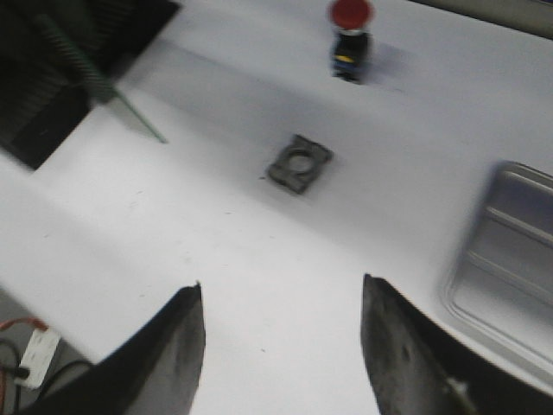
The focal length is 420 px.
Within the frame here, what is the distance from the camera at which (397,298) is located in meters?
0.099

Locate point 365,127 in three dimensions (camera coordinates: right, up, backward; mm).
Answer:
(89, 68, -412)

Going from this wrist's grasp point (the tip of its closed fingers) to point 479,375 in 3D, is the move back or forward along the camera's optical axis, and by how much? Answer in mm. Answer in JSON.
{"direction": "back", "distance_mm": 47}

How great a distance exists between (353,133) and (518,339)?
0.217 m

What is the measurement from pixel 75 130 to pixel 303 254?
285 mm

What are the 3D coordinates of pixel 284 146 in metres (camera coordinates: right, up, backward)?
(0.010, 0.050, -0.415)

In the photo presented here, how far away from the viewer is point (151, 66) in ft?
1.602

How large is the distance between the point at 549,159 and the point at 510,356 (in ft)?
0.574

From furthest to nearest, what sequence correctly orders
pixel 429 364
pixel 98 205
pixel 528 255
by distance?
pixel 98 205 > pixel 528 255 > pixel 429 364

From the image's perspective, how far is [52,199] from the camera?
1.395 feet

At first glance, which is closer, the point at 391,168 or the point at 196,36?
the point at 391,168

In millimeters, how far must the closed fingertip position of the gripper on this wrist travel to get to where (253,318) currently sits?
240

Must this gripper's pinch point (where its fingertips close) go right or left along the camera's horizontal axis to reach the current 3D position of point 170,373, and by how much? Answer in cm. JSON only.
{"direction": "left", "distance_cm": 2.4}

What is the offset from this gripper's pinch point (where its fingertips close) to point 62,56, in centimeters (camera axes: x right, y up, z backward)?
(-11.2, 10.4, -10.4)

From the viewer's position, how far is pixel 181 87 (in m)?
0.468

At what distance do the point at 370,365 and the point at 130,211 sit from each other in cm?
34.1

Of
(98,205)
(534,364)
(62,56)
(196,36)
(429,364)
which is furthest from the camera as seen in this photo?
(196,36)

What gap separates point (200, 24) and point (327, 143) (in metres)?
0.228

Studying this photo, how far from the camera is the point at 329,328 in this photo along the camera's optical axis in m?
0.335

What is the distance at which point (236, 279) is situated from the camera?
362mm

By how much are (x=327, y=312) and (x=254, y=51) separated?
296mm

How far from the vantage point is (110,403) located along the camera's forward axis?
6.5 centimetres

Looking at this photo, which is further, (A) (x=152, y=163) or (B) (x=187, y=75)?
(B) (x=187, y=75)

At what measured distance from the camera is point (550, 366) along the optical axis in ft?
0.987

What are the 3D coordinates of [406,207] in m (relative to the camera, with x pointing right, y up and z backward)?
(0.115, -0.008, -0.371)

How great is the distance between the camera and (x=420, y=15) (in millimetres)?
467
